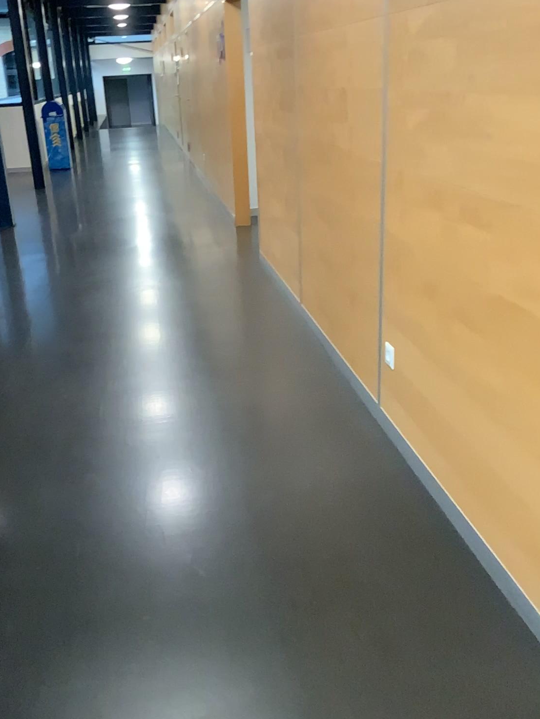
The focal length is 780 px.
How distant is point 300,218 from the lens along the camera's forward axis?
14.6 feet

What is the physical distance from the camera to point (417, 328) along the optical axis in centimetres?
273

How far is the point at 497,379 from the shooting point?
6.96 feet

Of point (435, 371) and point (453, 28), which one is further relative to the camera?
point (435, 371)

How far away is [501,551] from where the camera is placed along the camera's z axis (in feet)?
7.18

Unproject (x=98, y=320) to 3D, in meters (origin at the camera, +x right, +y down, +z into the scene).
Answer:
(-1.05, -0.24, 4.75)

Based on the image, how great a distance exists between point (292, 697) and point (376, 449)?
133 cm

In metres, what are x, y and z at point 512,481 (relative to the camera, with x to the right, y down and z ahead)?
(0.64, 0.33, 2.08)

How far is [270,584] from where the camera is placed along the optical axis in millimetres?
2270

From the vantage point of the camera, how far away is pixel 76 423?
11.1ft

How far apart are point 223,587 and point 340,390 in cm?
153

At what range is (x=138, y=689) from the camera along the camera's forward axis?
1.88 meters

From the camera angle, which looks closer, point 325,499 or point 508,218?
point 508,218

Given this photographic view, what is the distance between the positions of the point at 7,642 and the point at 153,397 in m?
1.68

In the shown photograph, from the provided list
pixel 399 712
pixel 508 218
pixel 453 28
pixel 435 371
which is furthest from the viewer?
pixel 435 371

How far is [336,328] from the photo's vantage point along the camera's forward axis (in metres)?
3.90

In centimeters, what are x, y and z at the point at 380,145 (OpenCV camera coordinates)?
(41, -80, 294)

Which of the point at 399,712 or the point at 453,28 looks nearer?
the point at 399,712

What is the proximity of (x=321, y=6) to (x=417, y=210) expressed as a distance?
59.3 inches

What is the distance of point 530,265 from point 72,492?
1771 millimetres

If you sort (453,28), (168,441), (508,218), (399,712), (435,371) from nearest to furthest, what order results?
1. (399,712)
2. (508,218)
3. (453,28)
4. (435,371)
5. (168,441)

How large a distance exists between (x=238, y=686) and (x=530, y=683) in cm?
71

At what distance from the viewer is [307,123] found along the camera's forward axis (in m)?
4.07
